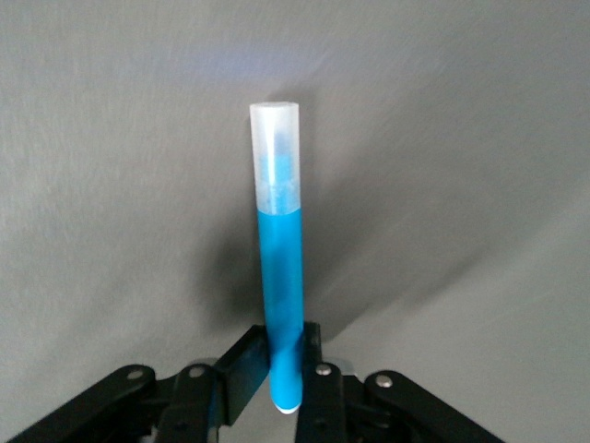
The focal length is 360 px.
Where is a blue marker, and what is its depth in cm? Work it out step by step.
Location: (281, 268)
Endpoints: (260, 259), (302, 257)
Size in pixels = √((302 − 260)² + (259 − 257)²) = 42 px
Actual size ≈ 1.5 cm
Depth = focal length × actual size ÷ size in pixels = 360 × 1.5 ÷ 42 = 12.9 cm
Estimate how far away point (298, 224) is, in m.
0.121
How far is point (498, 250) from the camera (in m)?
0.162
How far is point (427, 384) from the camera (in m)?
0.189
